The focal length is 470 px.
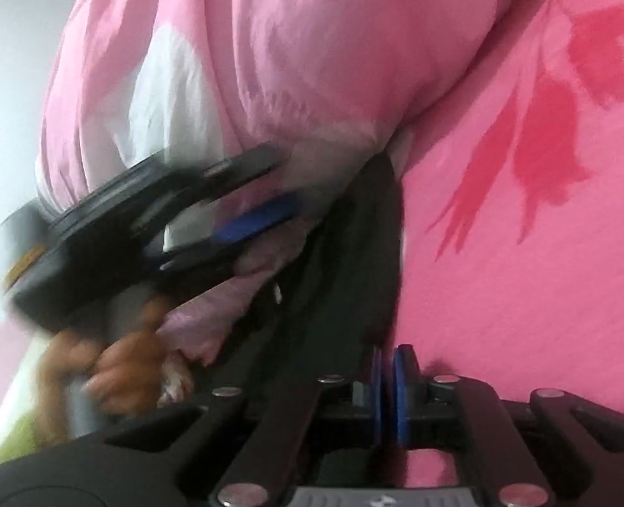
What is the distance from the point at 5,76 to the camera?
1.756 m

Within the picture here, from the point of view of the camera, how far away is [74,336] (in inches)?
10.60

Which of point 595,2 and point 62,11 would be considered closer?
point 595,2

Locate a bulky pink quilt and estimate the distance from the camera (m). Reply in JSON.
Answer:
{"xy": [310, 12], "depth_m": 0.221}

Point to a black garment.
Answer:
(367,247)

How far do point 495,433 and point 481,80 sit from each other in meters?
0.203

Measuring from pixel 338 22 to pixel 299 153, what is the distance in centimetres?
8.5

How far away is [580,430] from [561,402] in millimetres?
12

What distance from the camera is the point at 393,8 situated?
21.8 cm

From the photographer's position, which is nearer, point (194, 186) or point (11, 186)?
point (194, 186)

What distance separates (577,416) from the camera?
0.075 metres

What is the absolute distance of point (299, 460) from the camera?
0.234 feet

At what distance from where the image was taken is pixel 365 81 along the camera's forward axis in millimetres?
244

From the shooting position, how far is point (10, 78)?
1.765 m

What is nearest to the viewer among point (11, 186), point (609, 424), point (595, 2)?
point (609, 424)

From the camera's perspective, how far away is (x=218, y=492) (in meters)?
0.059

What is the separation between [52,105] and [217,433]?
37.9cm

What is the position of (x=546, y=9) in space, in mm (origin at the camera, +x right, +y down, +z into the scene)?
(110, -120, 187)

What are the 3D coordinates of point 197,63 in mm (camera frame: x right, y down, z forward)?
(-67, -106, 248)
